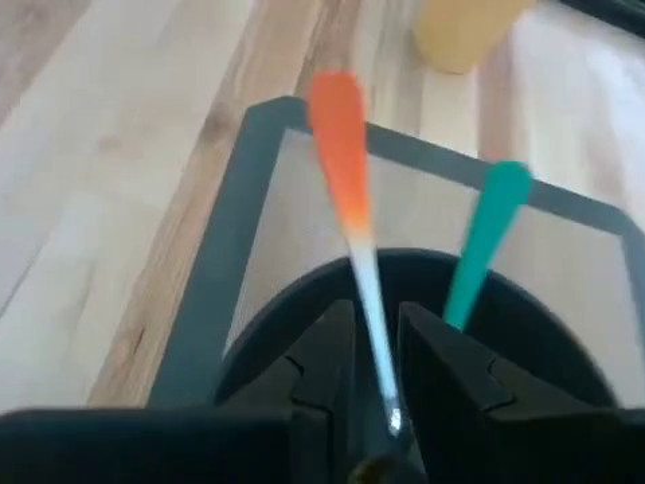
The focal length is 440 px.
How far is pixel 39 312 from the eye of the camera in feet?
0.59

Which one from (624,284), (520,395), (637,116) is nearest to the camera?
(520,395)

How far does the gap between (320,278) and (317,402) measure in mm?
83

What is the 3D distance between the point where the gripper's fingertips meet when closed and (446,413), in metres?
0.04

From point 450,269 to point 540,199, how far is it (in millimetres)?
172

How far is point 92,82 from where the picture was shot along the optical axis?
23.5 centimetres

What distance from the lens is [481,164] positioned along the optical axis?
28.9 cm

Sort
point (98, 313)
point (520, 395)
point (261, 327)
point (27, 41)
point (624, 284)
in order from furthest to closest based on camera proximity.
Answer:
point (624, 284)
point (27, 41)
point (98, 313)
point (261, 327)
point (520, 395)

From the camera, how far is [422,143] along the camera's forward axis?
283 millimetres

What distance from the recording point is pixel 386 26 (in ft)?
1.07

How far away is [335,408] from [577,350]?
0.12 meters

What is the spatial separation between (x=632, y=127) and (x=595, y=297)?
187mm

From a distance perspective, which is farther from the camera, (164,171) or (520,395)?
(164,171)

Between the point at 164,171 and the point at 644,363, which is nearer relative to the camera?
the point at 164,171

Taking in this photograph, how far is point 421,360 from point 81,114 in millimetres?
219

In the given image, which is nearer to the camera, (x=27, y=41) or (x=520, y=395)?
(x=520, y=395)

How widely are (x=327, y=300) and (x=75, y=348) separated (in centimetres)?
10.9

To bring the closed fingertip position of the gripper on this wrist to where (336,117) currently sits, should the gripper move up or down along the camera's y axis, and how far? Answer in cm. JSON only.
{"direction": "up", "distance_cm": 5.8}

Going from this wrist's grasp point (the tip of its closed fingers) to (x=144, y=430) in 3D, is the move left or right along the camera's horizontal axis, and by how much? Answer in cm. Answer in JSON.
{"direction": "left", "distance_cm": 2.8}

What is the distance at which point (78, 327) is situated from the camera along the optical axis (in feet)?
0.60

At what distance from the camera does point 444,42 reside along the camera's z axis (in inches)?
12.03

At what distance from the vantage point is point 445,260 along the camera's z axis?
0.15 m

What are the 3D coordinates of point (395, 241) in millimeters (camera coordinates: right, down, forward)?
(41, 0, 243)

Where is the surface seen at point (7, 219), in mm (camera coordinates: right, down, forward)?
(-138, -10, 193)

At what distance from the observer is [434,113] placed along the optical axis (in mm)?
299

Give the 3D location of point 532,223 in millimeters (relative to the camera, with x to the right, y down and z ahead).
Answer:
(136, -12, 277)

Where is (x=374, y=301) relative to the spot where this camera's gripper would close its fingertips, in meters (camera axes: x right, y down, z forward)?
(0.003, 0.000, 0.028)
